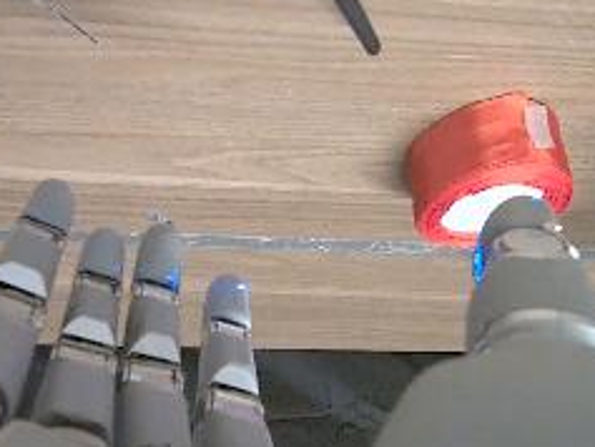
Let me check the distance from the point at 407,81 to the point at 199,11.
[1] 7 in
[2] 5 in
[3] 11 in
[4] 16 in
[2] 5 in
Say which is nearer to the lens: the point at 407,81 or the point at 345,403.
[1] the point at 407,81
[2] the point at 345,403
[1] the point at 407,81
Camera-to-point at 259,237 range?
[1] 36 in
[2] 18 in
[2] 18 in
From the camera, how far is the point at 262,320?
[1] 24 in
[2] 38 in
[1] 24 in
